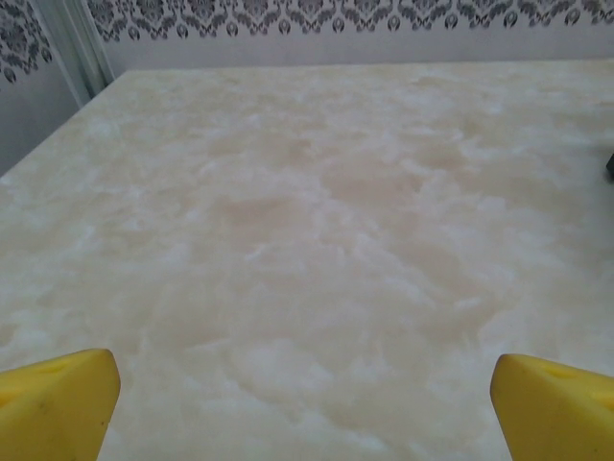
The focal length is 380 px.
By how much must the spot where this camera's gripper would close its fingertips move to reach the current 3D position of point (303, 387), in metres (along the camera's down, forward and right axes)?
(0.032, 0.069, 0.000)

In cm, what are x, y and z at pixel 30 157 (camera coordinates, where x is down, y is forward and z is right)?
(-6.7, 32.7, -23.7)

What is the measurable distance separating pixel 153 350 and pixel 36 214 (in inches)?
6.35

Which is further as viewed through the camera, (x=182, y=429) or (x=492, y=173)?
(x=492, y=173)

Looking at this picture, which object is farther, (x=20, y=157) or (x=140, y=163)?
(x=20, y=157)

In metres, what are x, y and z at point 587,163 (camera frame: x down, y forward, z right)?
(-0.050, 0.268, 0.206)

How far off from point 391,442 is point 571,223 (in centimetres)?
17.5

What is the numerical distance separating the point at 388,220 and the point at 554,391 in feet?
0.558

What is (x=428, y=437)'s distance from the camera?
0.145 metres

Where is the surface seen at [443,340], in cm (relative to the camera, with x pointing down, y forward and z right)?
(5.0, 17.5, 6.7)

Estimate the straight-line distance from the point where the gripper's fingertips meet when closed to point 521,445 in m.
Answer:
0.051

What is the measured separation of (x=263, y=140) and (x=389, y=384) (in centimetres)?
22.6

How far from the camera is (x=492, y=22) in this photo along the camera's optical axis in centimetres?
39.5

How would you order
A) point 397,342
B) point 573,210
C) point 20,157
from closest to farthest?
point 397,342
point 573,210
point 20,157

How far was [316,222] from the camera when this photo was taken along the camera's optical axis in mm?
241

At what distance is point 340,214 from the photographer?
0.245 meters

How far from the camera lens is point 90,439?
0.085m

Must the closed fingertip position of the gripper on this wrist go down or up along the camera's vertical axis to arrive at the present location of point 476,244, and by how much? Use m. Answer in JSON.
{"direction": "up", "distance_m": 0.028}

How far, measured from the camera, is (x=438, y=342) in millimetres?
174

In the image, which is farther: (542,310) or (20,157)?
(20,157)

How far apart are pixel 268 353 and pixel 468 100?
30.7cm

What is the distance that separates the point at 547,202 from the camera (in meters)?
0.241

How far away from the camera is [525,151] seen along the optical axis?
0.285 meters

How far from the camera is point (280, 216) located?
0.813ft

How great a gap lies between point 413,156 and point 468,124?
2.86 inches

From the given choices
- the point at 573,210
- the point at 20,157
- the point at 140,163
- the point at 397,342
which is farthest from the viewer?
the point at 20,157

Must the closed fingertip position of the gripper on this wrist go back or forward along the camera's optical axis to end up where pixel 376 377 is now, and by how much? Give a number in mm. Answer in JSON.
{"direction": "forward", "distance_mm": 70}
